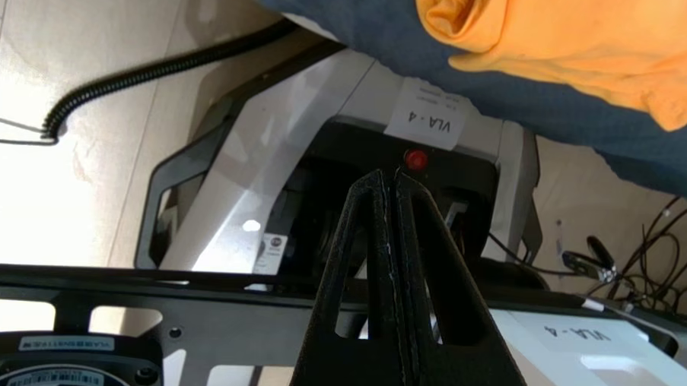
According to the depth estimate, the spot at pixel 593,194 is 45.5 inches from the camera.
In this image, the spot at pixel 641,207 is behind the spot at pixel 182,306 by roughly 37.4 inches.
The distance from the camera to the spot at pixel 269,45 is 32.3 inches.
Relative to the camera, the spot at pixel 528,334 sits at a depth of 13.7 inches.
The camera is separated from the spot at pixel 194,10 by 30.6 inches.
